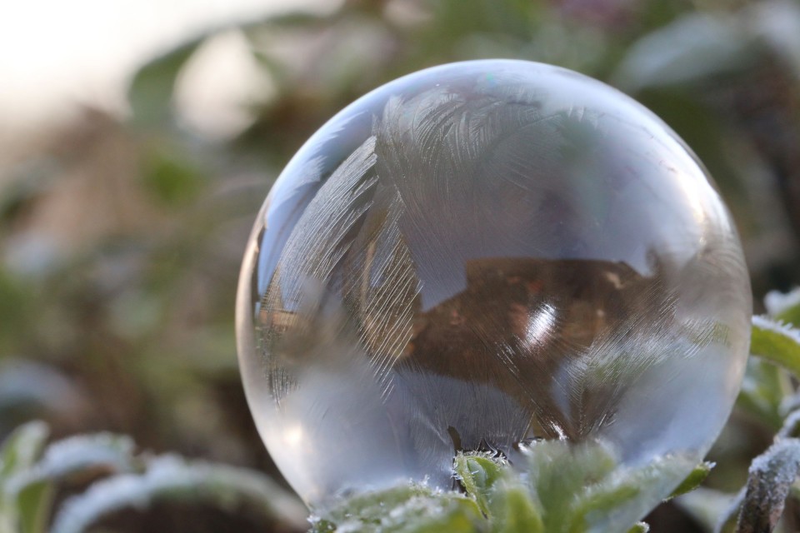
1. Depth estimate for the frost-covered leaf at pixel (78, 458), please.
20.4 centimetres
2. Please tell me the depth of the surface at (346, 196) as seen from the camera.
16.0 centimetres
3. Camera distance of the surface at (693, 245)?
15.7 centimetres
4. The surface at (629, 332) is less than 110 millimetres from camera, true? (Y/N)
N
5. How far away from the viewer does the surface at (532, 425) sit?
15.2 centimetres
